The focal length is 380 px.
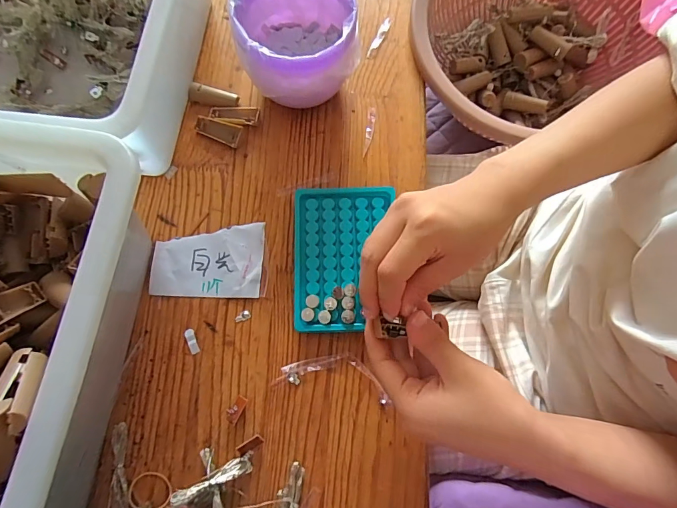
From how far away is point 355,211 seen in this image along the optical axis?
361 millimetres

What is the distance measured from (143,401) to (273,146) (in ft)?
0.850

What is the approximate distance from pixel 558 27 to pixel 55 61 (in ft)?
1.854

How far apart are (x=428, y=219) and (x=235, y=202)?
0.215 m

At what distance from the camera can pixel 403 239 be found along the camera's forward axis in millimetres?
229

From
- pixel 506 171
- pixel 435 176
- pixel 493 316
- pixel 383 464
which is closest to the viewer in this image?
pixel 506 171

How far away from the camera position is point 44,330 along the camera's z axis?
0.843 feet

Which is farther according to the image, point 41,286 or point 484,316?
point 484,316

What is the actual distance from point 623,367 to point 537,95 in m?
0.348

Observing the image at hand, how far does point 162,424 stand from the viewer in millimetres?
315

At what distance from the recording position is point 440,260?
0.793 feet

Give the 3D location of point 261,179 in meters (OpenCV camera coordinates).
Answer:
(-0.076, -0.073, 0.378)

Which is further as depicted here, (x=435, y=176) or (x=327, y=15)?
(x=435, y=176)

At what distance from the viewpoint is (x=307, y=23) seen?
0.388 meters

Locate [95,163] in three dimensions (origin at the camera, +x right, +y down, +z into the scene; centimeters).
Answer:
(-16.3, -6.0, 25.6)

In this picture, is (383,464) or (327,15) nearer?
(383,464)

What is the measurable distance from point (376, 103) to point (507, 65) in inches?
8.26

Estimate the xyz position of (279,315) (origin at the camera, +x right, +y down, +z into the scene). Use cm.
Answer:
(-5.3, 5.5, 34.2)

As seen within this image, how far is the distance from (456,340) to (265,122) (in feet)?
0.965

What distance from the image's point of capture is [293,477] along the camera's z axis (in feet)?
0.982

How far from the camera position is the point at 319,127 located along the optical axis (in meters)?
0.393

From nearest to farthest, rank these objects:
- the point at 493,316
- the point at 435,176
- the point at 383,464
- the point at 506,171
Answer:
the point at 506,171 → the point at 383,464 → the point at 493,316 → the point at 435,176

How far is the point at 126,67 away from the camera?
14.96 inches
